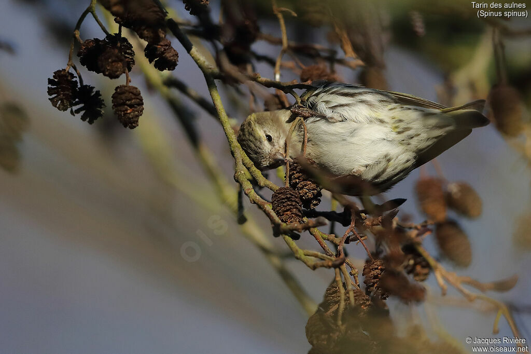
From the look of it, the small bird located at <359, 134> is 0.286 m from the camera.
Relative to the camera, the alder cone located at <506, 109> sits at a depth of 0.280 m.
The photo places the spot at <524, 239> at a depth of 0.270 m.
The actual distance between the small bird located at <359, 134> and the alder cone located at <506, 109> is close to 0.059 m.
Weighing the spot at <83, 143> against the spot at <127, 9> for camera distance, the nearer is the spot at <127, 9>.
The camera sees the spot at <402, 222> at a depth of 0.266 m.
The real-world distance between the spot at <127, 9> and the spot at <402, 222> is approximately 0.126 m.
The estimated distance from the spot at <83, 143> to the spot at <524, 239> is 0.172 m.
